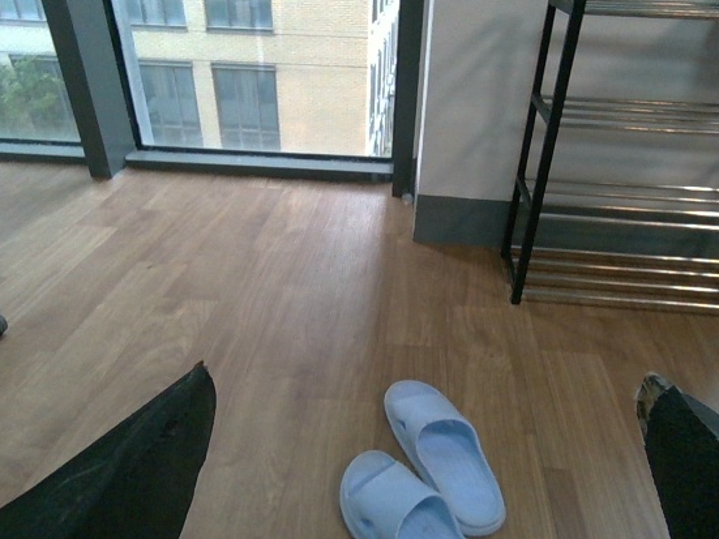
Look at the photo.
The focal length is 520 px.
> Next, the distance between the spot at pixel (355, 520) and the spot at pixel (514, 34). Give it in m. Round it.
0.84 meters
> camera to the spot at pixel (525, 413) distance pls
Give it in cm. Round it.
75 centimeters
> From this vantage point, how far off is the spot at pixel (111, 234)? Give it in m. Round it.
1.24 meters
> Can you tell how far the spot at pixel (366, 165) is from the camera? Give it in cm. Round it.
153 centimeters
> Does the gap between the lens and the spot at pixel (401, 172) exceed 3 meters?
no
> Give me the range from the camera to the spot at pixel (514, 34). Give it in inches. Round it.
37 inches
